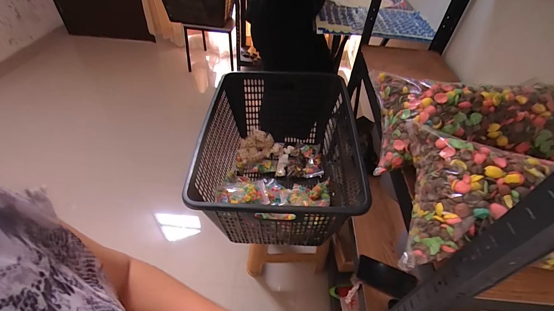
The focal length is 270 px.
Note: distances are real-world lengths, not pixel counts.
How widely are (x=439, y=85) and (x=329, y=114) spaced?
1.962 feet

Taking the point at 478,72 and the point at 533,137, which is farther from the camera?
the point at 478,72

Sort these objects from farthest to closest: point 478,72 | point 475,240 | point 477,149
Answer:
point 478,72 → point 477,149 → point 475,240

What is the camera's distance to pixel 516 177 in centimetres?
36.7

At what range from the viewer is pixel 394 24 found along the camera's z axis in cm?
114.4

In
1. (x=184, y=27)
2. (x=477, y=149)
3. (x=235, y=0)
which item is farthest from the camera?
(x=184, y=27)

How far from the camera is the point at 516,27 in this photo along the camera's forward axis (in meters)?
0.811

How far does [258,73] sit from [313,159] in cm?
38.5

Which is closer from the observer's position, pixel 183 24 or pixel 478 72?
pixel 478 72

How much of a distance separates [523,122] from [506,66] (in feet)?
1.810

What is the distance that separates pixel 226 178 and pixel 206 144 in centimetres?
13.5

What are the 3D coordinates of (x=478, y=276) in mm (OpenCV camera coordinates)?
(258, 155, 347)

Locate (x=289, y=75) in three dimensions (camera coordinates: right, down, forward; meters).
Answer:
(0.043, -0.281, 0.946)

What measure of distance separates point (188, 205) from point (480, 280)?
0.522m

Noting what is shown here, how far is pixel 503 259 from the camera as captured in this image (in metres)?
0.314

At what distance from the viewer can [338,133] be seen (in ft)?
4.068

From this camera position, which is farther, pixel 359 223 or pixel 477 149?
pixel 359 223

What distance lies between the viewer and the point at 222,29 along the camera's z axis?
2391 millimetres

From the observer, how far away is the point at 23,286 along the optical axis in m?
0.169

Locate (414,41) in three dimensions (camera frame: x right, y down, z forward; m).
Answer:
(0.546, -0.452, 1.073)

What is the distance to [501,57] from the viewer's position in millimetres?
874

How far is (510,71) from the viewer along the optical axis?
881 mm

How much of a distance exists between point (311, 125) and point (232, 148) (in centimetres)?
36.6
